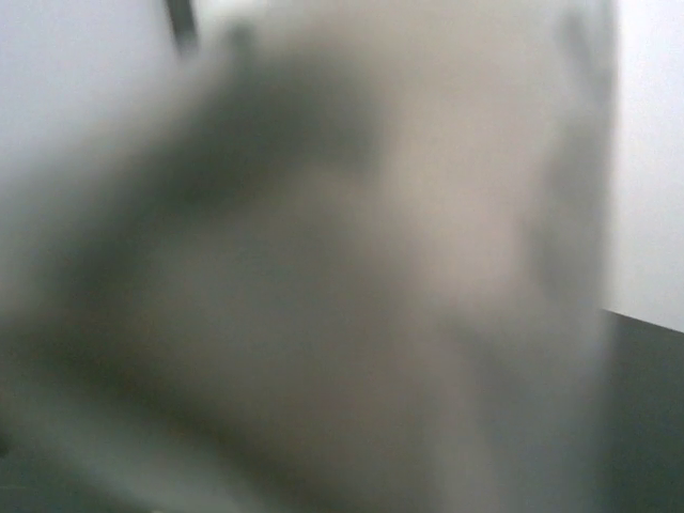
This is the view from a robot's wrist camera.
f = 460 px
Camera distance of pixel (656, 144)? Give it in centimetres. Number only.
44.3

Camera distance of pixel (646, 293)? Give it in centimetres. Number only.
52.1

Camera distance of pixel (55, 106)? Give it in centimetres. Number only.
61.6

Camera distance of pixel (66, 125)? Give it in centimetres. Number only.
63.4

Camera distance of pixel (624, 487)? Give it in centimetres. Number only.
36.5

Camera distance of pixel (624, 98)? Give it in centimetres. Number only.
44.1

